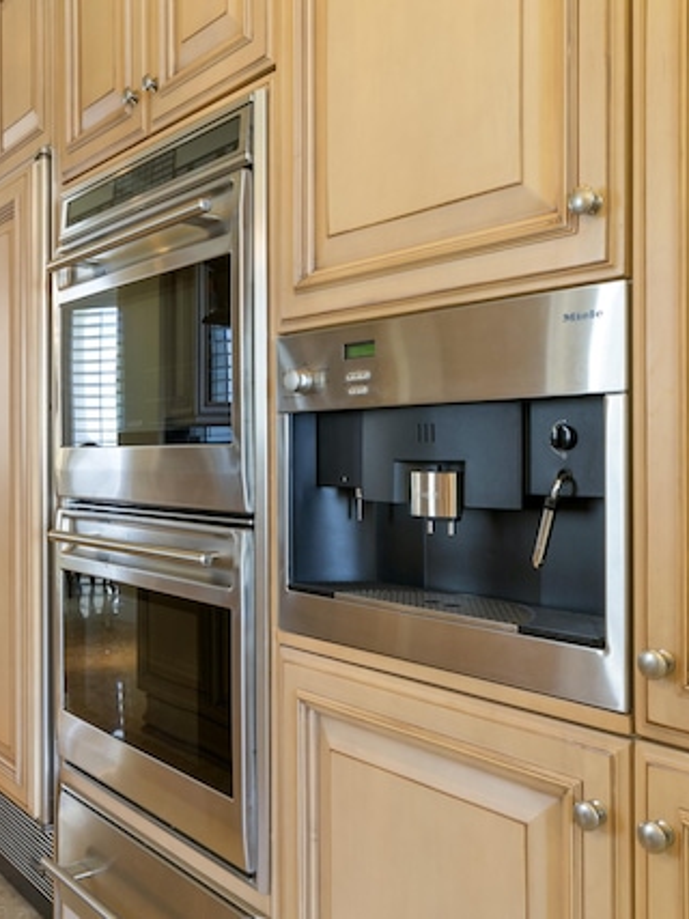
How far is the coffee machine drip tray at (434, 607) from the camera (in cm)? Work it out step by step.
Endpoints: (338, 590), (519, 625)
Real size ≈ 21.7 cm
Apparent size = √((519 - 338)² + (625 - 590)²) = 184 px
Focal length ≈ 900 px
Distance = focal length · real size / apparent size = 900 · 21.7 / 184 = 106.1 cm
